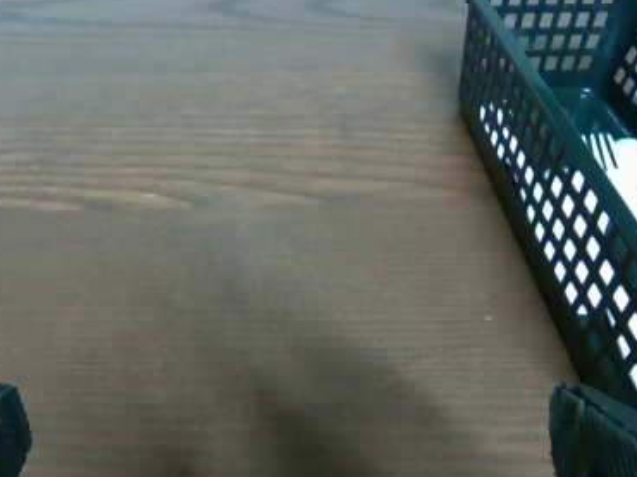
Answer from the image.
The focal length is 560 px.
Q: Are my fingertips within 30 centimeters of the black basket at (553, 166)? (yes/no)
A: Yes.
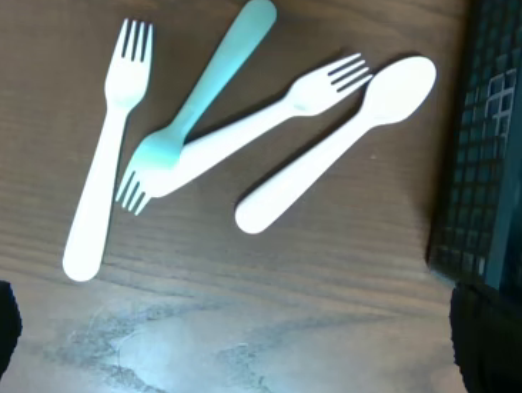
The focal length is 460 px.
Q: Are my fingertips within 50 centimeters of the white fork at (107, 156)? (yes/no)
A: Yes.
